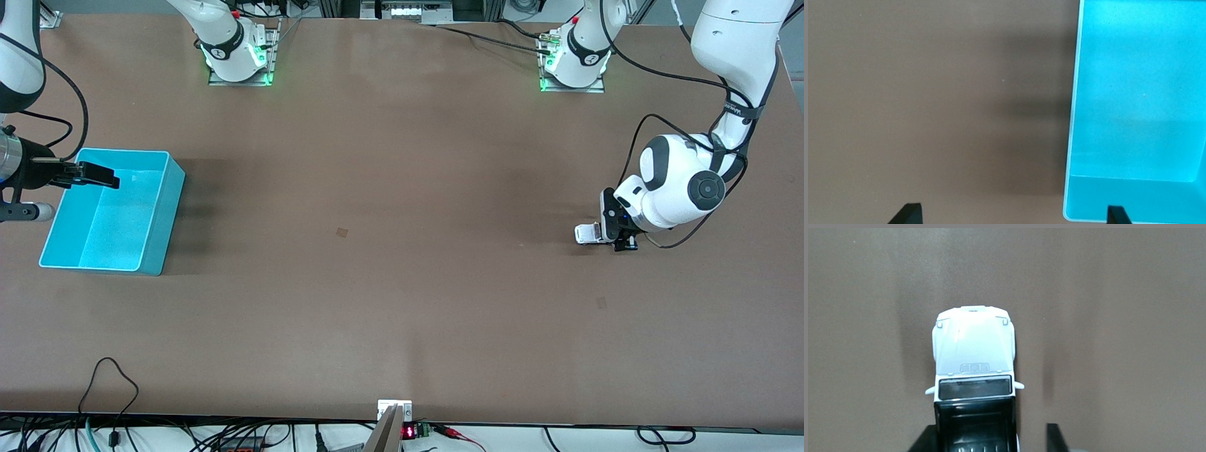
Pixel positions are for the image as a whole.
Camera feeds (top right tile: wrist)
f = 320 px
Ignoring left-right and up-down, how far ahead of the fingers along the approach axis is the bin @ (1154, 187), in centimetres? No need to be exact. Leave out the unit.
34
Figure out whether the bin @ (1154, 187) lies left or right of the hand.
right
